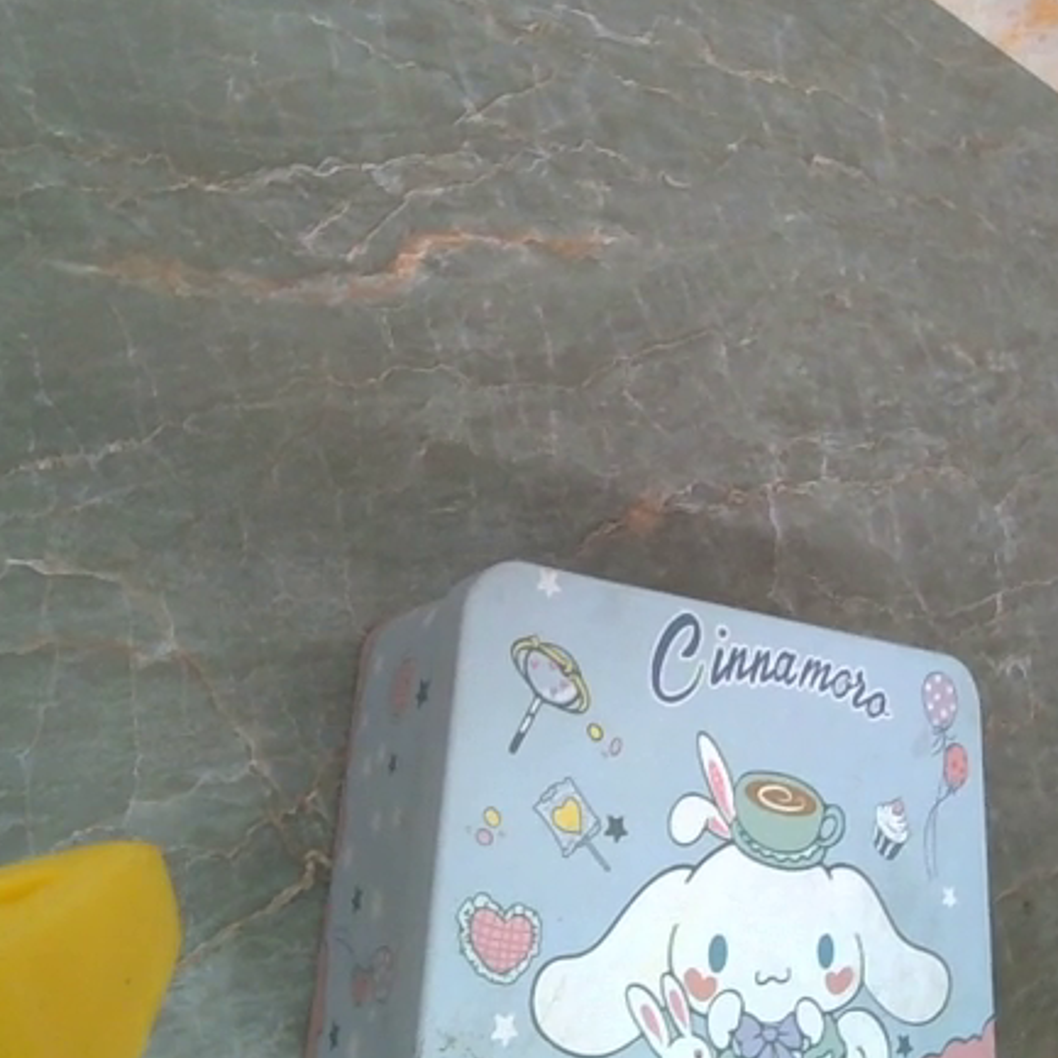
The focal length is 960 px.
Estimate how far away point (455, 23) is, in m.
0.336
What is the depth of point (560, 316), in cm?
33.3
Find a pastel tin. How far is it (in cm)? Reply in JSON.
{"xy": [663, 839], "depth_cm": 22.0}
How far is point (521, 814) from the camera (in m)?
0.202
